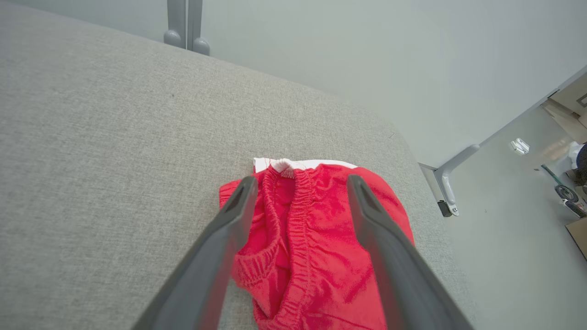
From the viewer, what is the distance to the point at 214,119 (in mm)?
243

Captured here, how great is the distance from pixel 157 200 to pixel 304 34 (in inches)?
21.64

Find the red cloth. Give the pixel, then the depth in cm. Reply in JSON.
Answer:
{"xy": [321, 239], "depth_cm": 18.4}

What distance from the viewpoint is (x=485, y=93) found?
2.345ft

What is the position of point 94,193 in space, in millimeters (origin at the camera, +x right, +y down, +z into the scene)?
(-143, 21, 159)

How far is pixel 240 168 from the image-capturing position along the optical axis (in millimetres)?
217

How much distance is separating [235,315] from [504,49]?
86.8cm

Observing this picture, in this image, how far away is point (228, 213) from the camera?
0.09m

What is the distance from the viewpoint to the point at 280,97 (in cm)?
31.9

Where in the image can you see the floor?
(504, 239)

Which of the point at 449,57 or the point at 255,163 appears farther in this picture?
the point at 449,57

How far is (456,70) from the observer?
0.65 meters

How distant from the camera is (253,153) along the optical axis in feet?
0.77

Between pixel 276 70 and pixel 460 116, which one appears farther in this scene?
pixel 460 116

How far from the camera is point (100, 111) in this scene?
197mm

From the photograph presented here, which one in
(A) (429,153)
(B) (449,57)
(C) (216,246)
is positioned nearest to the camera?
(C) (216,246)

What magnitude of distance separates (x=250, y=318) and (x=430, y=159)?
106.8cm

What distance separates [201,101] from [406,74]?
628 millimetres

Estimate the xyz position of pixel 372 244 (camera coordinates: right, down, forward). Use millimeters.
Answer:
(28, 28, 79)
